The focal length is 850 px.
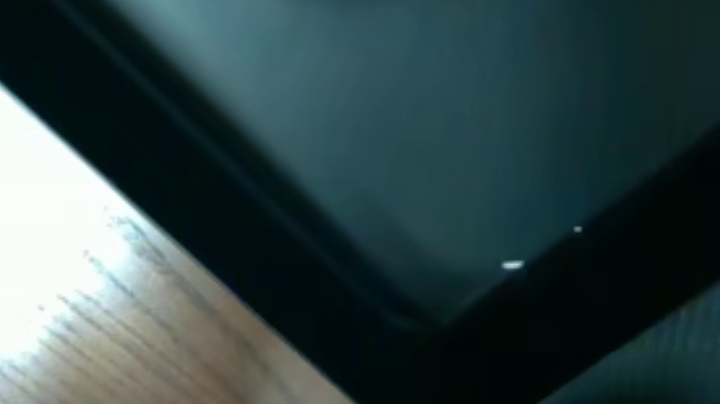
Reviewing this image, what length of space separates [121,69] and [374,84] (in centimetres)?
6.7

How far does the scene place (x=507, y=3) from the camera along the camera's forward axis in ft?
0.725

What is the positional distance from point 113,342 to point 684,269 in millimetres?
164

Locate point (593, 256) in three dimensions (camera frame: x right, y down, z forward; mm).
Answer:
(65, 15, 248)

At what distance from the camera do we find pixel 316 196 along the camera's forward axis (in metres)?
0.240

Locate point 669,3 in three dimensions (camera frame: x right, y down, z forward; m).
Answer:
(0.080, -0.052, 0.225)

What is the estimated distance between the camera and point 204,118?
226mm

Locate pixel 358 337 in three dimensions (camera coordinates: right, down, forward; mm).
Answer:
(-1, 39, 249)

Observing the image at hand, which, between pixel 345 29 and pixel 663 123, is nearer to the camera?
pixel 345 29

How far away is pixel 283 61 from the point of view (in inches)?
8.72

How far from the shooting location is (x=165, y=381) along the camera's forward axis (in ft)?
0.873

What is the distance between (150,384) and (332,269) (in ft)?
0.235

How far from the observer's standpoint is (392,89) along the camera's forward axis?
0.228 m

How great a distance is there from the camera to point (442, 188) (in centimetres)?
24.3

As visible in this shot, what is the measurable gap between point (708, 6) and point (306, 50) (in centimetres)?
10.5

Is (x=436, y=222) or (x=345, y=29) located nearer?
(x=345, y=29)

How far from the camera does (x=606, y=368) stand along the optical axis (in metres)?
0.275

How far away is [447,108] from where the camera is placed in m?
0.232

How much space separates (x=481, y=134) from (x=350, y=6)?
0.051 m

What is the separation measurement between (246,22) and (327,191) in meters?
0.053
